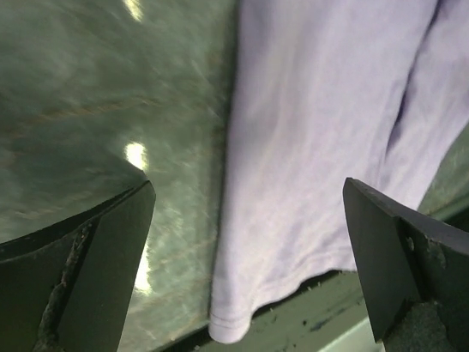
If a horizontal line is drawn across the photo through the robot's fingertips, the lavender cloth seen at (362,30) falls above it.
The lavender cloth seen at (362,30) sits 106 mm from the gripper's fingertips.
